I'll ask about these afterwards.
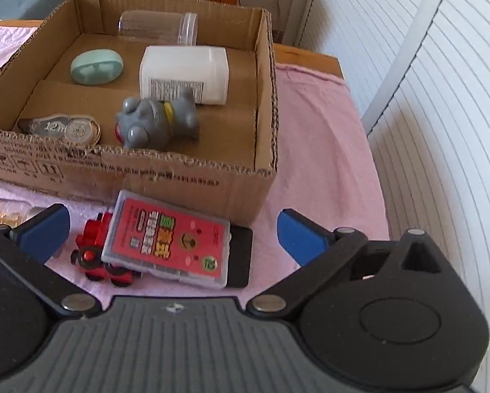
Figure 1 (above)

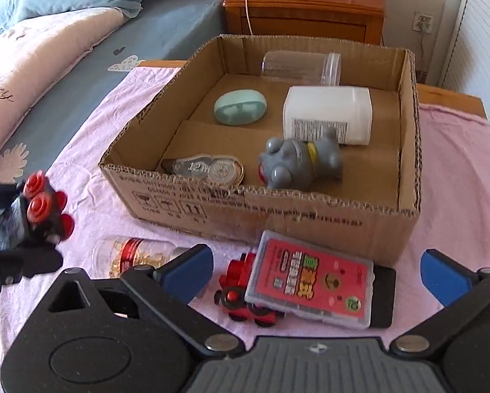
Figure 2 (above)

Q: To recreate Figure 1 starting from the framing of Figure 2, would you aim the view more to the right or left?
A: Right.
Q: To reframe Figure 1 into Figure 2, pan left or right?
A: Left.
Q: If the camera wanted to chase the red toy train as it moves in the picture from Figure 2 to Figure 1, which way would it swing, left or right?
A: Left.
